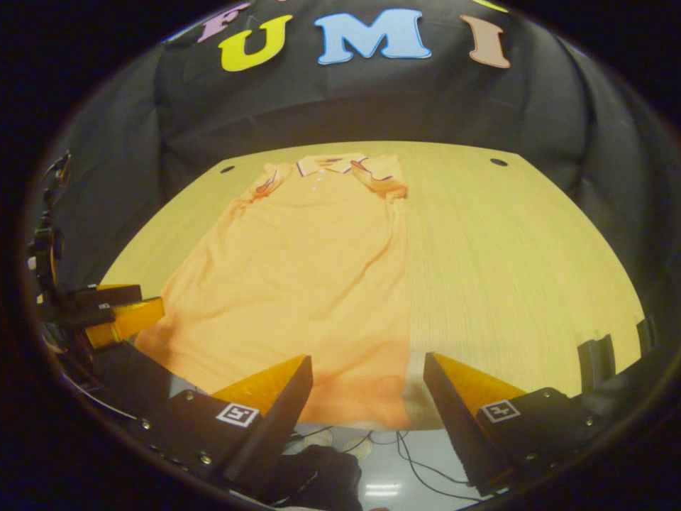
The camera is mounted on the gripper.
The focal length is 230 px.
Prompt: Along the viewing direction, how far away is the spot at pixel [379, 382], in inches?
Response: Around 6.6 inches

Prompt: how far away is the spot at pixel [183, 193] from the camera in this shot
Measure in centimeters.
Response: Around 58.9 centimeters

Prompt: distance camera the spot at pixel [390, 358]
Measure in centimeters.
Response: Around 18.2 centimeters

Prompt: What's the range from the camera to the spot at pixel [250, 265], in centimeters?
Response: Around 29.2 centimeters

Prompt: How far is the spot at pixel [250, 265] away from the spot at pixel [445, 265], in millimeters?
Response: Around 252 millimeters

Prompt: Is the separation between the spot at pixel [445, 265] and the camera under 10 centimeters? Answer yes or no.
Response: No

